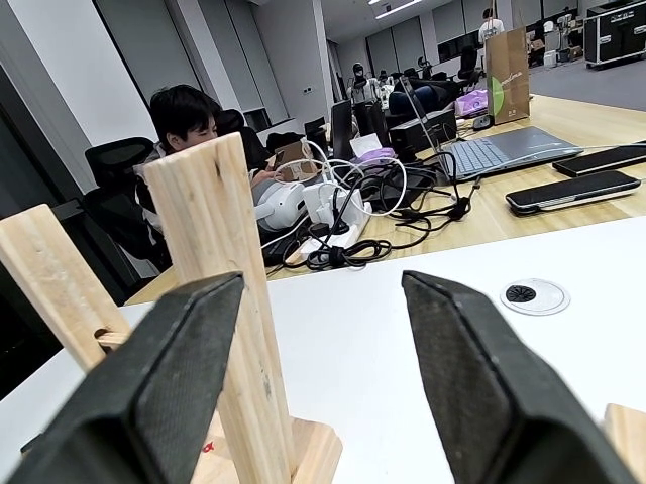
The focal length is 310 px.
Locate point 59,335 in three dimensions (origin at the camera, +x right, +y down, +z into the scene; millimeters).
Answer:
(-183, 53, 213)

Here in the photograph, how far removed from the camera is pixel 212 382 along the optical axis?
7.9 centimetres

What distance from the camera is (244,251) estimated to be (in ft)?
0.45

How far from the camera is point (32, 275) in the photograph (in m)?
0.20

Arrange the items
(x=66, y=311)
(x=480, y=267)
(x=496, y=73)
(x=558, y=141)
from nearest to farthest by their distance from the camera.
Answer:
(x=66, y=311) → (x=480, y=267) → (x=558, y=141) → (x=496, y=73)

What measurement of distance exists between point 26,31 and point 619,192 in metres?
2.05

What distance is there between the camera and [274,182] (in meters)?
0.72

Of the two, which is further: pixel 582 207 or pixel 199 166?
pixel 582 207

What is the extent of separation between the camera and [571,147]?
626 mm

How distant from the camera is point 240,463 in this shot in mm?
165

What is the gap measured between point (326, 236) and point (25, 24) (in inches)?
67.27

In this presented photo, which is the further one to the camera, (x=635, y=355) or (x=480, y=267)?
(x=480, y=267)

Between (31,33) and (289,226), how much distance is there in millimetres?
1576

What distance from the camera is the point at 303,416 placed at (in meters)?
0.28

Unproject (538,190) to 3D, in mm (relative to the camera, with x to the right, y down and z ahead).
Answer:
(356, -115, 506)

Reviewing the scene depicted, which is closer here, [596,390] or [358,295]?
[596,390]

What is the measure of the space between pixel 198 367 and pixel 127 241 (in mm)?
1419

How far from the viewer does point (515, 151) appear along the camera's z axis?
719 millimetres

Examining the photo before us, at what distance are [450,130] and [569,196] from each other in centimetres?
76.8

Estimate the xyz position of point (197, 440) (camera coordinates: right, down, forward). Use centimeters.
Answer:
(-2.9, 4.2, 7.1)

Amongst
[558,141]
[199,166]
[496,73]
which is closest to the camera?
[199,166]

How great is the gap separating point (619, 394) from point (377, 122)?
105.9 cm

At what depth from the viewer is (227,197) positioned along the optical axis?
0.13 meters
